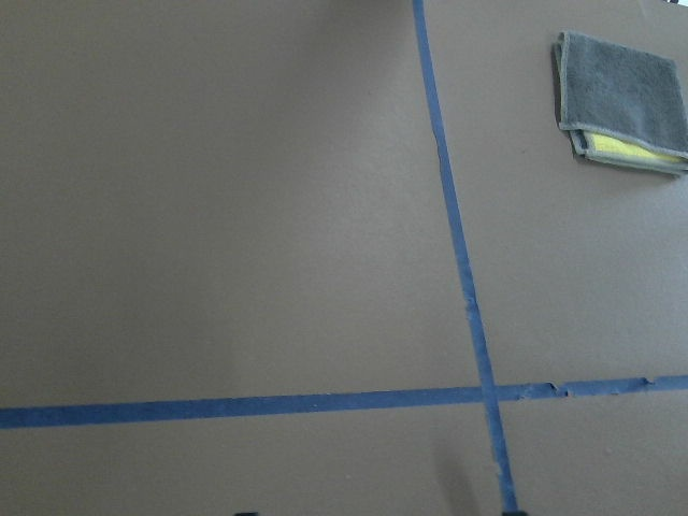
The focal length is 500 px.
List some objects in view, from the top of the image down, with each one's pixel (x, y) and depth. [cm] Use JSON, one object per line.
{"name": "gray cloth", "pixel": [618, 91], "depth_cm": 44.0}
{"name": "yellow cloth", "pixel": [600, 142], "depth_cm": 41.4}

